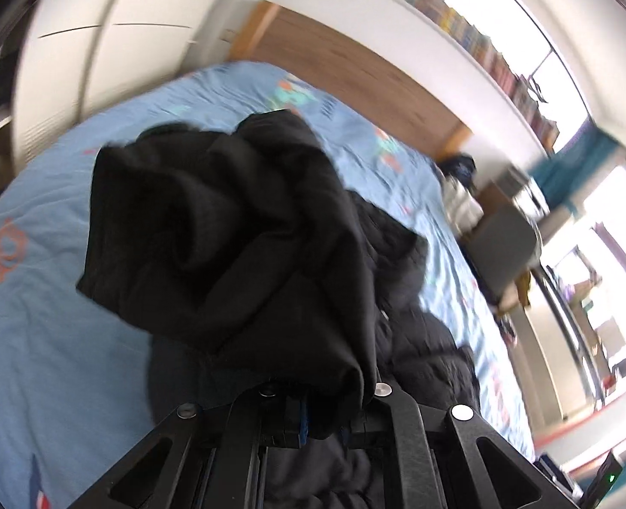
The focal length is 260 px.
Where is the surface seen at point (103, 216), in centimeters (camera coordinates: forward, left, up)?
(8.2, 8.5, 1.7)

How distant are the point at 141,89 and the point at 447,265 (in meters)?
1.553

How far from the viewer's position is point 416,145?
4.961 feet

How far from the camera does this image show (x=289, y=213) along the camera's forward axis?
0.279ft

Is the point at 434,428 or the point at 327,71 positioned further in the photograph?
the point at 327,71

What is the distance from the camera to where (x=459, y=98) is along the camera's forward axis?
1297 millimetres

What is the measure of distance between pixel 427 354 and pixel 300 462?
27.7 cm

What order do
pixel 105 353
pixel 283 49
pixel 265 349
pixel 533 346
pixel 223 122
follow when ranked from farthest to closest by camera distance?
pixel 533 346
pixel 283 49
pixel 223 122
pixel 105 353
pixel 265 349

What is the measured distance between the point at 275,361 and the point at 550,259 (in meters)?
2.357

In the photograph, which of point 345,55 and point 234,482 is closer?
point 234,482

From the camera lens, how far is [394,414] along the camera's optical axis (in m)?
0.061

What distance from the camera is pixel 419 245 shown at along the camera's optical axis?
0.522m

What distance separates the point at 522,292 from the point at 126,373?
1.704m

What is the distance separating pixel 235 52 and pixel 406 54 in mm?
998

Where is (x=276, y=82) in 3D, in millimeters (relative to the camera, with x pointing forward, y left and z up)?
(1075, 182, 833)

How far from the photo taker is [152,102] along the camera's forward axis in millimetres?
586

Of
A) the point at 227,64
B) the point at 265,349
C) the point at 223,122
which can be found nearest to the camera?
the point at 265,349

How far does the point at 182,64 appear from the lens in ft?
3.937

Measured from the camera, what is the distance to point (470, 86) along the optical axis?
1.232m

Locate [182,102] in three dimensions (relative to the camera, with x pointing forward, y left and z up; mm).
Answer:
(673, 418, 492)

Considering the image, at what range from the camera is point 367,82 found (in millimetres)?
1286

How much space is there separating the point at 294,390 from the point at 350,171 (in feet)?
2.967
